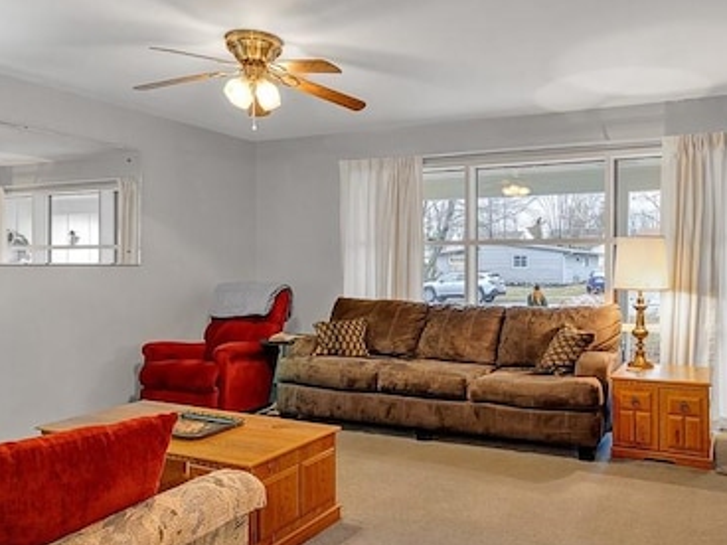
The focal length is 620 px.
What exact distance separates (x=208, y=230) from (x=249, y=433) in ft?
11.2

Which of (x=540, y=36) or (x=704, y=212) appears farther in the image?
(x=704, y=212)

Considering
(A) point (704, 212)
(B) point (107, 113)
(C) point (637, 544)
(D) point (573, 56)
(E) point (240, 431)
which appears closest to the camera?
(C) point (637, 544)

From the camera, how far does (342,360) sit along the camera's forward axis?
4.84m

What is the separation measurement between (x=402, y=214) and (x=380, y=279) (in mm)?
640

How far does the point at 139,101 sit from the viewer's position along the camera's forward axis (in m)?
5.22

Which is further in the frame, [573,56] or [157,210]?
[157,210]

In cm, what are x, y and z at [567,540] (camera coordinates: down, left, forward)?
(120, -92, 264)

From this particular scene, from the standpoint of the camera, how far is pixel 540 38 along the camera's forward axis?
337 centimetres

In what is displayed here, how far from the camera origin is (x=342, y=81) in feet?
14.6

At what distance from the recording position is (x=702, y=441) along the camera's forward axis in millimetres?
3437

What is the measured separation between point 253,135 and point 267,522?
4.43 m

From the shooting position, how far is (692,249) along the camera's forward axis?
4.30 m

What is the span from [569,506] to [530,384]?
102 centimetres

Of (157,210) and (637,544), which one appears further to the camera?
(157,210)

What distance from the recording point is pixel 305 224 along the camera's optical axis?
6.37 m

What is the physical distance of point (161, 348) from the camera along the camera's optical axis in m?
5.16

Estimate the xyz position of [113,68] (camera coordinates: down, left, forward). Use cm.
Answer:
(-133, 157, 434)

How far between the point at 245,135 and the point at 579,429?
4312 millimetres

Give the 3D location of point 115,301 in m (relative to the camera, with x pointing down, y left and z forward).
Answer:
(0.23, 1.91, 5.33)

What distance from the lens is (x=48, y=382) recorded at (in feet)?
16.1

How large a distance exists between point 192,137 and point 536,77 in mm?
3260

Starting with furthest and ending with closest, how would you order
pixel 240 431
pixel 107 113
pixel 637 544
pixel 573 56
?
pixel 107 113 > pixel 573 56 > pixel 240 431 > pixel 637 544
